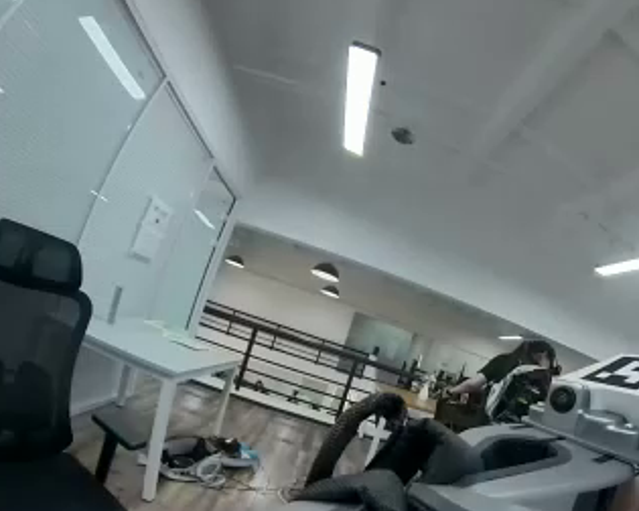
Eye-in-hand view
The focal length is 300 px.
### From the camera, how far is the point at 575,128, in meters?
About 2.18 meters from the camera.

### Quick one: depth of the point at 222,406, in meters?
2.13 meters, roughly.

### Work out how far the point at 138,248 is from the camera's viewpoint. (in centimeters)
Somewhere near 231 centimeters.

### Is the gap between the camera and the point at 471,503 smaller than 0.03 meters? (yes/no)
no

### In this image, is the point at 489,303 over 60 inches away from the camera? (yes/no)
yes

